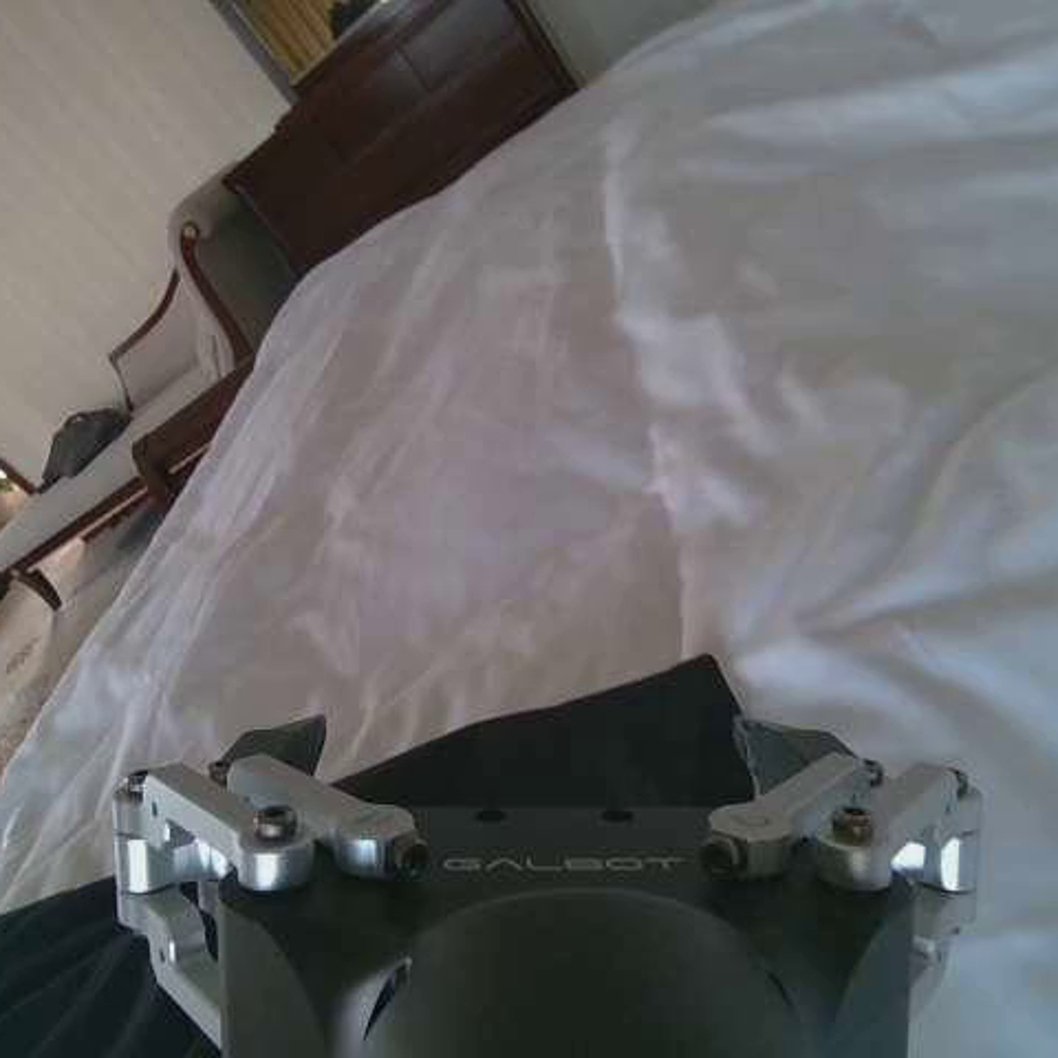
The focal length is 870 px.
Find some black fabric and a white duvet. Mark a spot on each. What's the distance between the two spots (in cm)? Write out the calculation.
Black fabric: pixel (87, 430), depth ≈ 362.8 cm
White duvet: pixel (792, 364), depth ≈ 45.4 cm
Difference in the image plane ≈ 190.1 cm
Depth difference = 362.8 − 45.4 = 317.4 cm
Total distance = √(difference in the image plane² + depth difference²) = √(190.1² + 317.4²) = 370.0 cm
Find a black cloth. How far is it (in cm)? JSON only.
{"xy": [47, 979], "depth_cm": 42.6}
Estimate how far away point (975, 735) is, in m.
0.259
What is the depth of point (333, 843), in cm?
13.0
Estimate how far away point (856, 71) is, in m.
0.671
